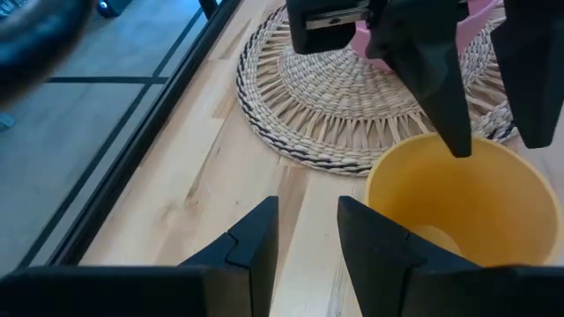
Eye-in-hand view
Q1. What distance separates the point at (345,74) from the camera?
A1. Roughly 35 centimetres

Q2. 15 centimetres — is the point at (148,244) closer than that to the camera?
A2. Nope

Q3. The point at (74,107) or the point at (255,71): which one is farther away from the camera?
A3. The point at (74,107)

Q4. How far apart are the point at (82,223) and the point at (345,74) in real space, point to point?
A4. Roughly 35 centimetres

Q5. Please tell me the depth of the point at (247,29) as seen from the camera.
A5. Roughly 48 centimetres

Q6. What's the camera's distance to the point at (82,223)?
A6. Roughly 32 centimetres

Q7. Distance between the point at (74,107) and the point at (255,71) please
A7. Roughly 240 centimetres

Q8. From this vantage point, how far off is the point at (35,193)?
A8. Roughly 175 centimetres

